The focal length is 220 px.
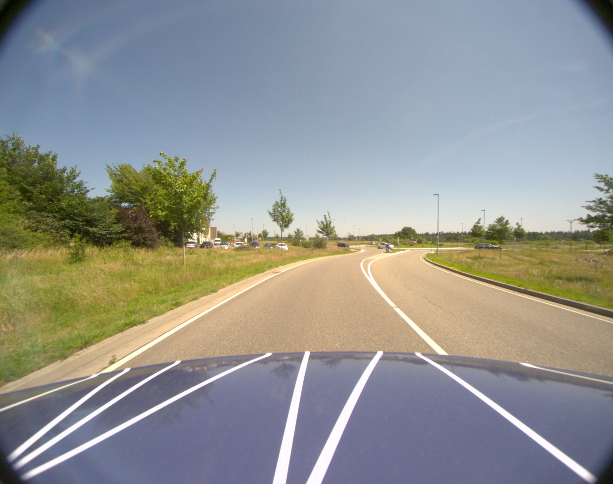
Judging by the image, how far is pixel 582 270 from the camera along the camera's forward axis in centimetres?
1484

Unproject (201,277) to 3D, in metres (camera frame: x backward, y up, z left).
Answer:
(-8.96, -1.37, 4.42)

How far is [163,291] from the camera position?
683cm

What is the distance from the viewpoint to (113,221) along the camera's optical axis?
18.4m

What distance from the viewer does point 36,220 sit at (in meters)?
14.6

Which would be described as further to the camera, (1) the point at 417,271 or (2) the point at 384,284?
(1) the point at 417,271

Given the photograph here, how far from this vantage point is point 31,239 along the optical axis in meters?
12.9

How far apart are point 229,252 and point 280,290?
2084 centimetres

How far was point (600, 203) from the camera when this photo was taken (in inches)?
448

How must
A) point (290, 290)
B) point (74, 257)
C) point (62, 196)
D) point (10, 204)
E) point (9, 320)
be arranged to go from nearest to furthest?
1. point (9, 320)
2. point (290, 290)
3. point (74, 257)
4. point (10, 204)
5. point (62, 196)

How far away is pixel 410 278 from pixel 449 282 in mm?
1637

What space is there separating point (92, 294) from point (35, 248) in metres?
10.9

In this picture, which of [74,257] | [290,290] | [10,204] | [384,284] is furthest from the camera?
[10,204]

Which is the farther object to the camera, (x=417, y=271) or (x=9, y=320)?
(x=417, y=271)

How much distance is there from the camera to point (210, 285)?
8.30 metres

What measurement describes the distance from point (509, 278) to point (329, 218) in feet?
95.2

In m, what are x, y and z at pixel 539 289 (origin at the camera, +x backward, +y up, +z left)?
(-8.17, -1.70, -8.78)

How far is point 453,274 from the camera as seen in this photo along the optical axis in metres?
12.7

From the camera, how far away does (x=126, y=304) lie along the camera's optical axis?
5.44 metres

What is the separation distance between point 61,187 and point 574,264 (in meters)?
42.4

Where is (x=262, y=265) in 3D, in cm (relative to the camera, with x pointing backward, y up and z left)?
(-1532, -147, 322)

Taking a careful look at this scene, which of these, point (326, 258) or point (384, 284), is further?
point (326, 258)

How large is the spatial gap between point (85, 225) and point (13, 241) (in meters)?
6.44
